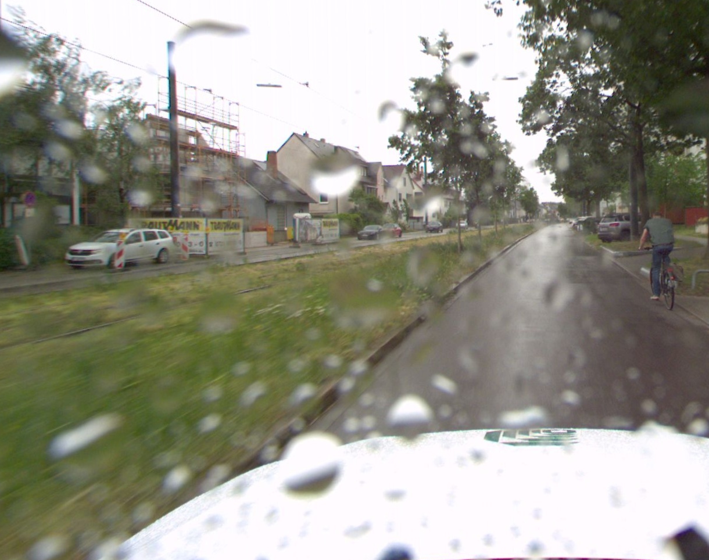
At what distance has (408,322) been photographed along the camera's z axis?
26.1ft

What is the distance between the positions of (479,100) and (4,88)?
55.9 feet

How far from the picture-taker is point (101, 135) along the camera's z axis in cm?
3000

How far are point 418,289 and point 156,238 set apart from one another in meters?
20.2

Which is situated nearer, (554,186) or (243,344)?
(243,344)

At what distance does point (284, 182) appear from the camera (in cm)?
6035

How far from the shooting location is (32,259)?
2651 cm

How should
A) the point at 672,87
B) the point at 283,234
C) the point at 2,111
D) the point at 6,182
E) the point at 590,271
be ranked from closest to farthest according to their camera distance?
1. the point at 672,87
2. the point at 590,271
3. the point at 2,111
4. the point at 6,182
5. the point at 283,234

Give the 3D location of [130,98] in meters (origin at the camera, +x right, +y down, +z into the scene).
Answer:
(-10.50, -8.99, 31.54)

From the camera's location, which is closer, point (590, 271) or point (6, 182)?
point (590, 271)

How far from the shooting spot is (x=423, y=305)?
9.36 m

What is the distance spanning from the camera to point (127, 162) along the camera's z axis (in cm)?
2956

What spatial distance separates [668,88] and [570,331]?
7703mm

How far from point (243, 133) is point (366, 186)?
2917 centimetres

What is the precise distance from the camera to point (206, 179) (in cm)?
4440

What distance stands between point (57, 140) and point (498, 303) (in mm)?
22523

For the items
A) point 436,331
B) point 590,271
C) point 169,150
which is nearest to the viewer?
point 436,331

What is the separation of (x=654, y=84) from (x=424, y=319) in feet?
28.1

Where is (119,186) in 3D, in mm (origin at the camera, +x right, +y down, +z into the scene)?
(-10985, -4722, 32239)

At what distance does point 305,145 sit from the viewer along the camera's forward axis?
225ft

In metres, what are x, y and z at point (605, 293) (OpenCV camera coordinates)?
(4.98, 0.35, 10.56)

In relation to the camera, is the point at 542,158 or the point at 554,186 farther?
the point at 554,186

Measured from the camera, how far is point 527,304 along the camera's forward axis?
951cm
